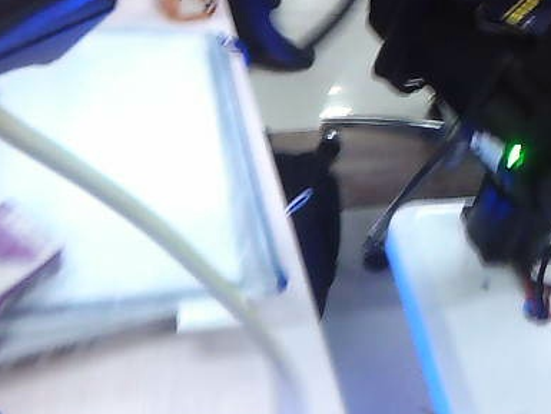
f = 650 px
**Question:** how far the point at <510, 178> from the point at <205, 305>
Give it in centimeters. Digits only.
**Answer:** 21.3

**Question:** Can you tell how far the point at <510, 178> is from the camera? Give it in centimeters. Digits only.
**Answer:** 42.4

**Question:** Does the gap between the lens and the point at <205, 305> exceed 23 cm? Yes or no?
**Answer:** yes

